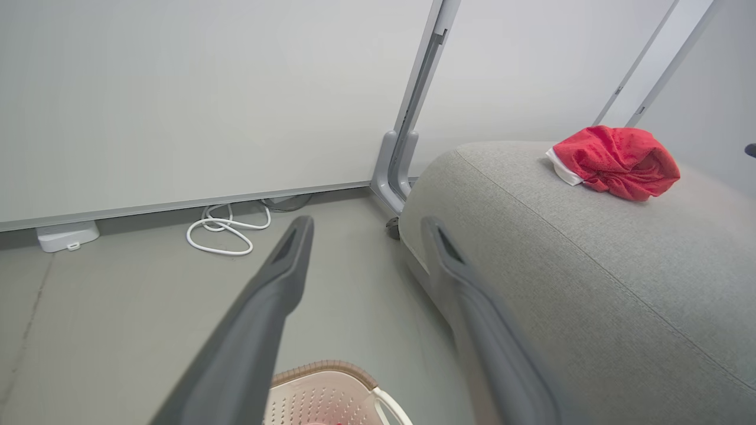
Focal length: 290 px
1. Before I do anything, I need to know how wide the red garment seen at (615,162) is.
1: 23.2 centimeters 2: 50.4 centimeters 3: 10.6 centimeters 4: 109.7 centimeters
3
